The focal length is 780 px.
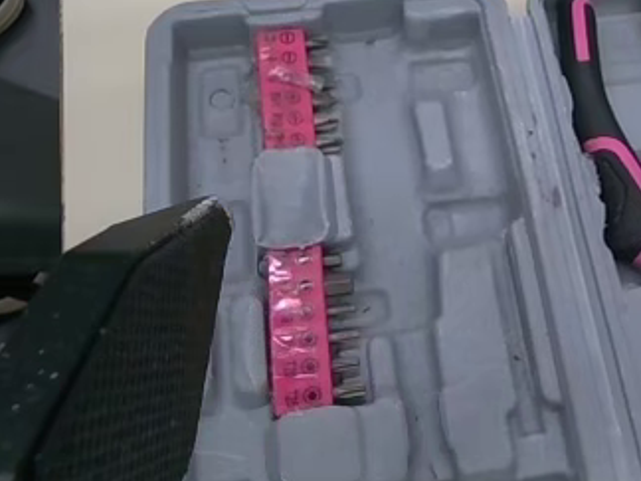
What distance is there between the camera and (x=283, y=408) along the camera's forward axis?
0.22 m

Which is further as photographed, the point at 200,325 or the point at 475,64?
the point at 475,64

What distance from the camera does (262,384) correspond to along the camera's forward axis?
0.22 m

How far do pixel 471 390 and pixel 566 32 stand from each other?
0.401ft

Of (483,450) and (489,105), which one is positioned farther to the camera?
(489,105)

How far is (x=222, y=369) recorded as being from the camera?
231 millimetres

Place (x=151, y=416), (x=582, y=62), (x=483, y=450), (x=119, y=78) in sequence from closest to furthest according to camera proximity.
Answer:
1. (x=151, y=416)
2. (x=483, y=450)
3. (x=582, y=62)
4. (x=119, y=78)

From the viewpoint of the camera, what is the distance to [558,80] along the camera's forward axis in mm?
243

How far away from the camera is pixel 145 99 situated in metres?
0.26

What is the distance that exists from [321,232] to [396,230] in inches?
0.93

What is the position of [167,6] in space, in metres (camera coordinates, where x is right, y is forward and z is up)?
(-0.055, 0.289, 0.085)

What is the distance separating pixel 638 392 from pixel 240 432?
110 mm

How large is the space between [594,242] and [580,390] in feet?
0.15

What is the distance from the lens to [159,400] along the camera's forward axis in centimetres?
8.1

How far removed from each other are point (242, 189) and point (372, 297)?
0.184 feet

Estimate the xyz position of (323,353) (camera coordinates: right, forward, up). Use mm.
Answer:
(1, 222, -31)

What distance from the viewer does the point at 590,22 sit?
246mm

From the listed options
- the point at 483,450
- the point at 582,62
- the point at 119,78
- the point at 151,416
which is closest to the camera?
the point at 151,416

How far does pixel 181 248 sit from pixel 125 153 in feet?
0.62

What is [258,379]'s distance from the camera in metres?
0.22

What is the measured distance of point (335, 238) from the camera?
0.769ft

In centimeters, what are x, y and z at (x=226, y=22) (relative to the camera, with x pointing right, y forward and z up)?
(-3.2, 26.7, 7.4)

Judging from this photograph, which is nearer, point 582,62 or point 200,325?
point 200,325
